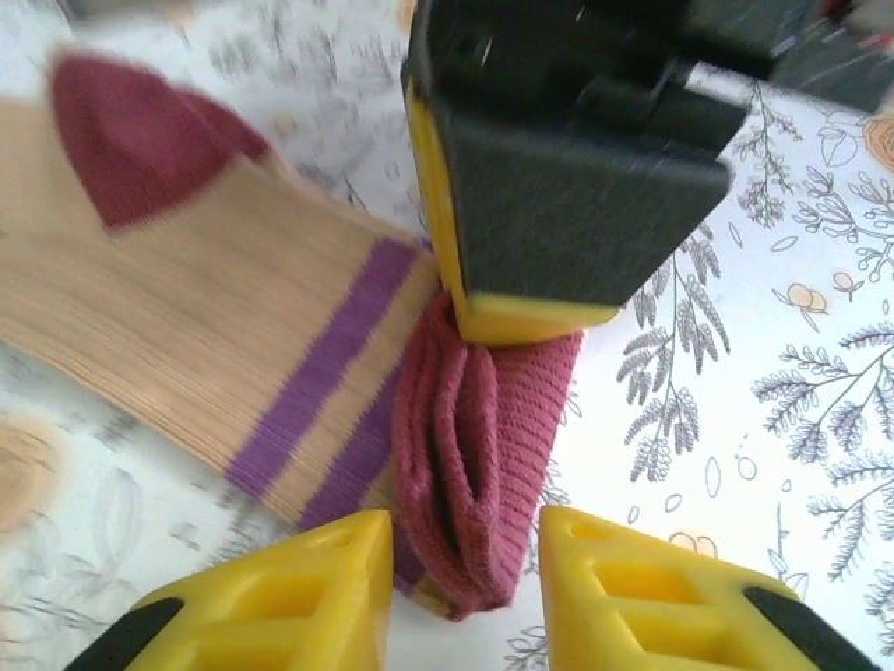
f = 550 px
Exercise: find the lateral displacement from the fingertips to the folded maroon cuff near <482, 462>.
Right by 4 millimeters
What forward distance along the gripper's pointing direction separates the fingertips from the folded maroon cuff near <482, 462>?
16 millimeters
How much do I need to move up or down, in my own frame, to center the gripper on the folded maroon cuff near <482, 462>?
Up by 3 millimeters
